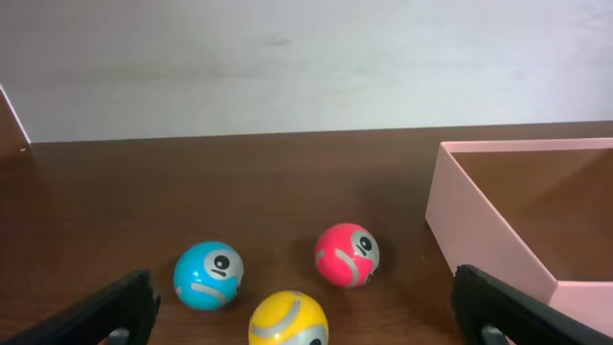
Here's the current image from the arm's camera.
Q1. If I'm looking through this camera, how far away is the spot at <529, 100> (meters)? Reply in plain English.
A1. 0.599 m, roughly.

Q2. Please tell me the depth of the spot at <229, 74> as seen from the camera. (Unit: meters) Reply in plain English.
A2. Depth: 0.565 m.

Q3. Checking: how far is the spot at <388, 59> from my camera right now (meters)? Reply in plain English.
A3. 0.557 m.

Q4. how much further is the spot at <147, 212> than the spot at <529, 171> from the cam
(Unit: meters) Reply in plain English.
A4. About 0.071 m further away.

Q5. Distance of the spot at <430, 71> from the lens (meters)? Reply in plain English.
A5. 0.568 m or so.

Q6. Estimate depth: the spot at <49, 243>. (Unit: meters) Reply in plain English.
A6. 0.367 m.

